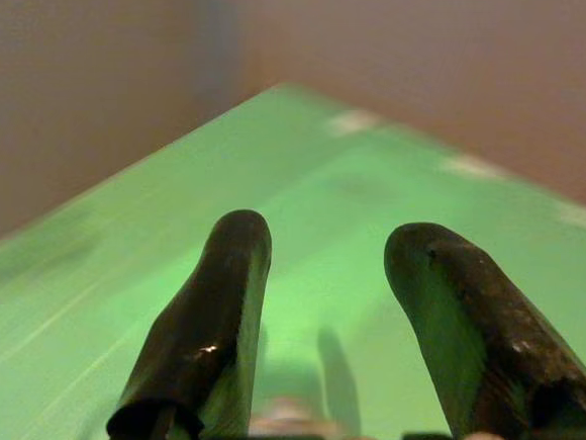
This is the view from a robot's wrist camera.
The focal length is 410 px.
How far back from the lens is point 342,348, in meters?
The camera is 0.276 m from point 342,348.

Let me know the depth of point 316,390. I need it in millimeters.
Its depth is about 255 mm.

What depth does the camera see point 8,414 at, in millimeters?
I'd estimate 226 mm.

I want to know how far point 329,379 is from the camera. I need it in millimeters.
The depth is 261 mm.

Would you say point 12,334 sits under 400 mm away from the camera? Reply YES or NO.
YES.

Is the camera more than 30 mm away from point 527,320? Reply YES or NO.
YES.

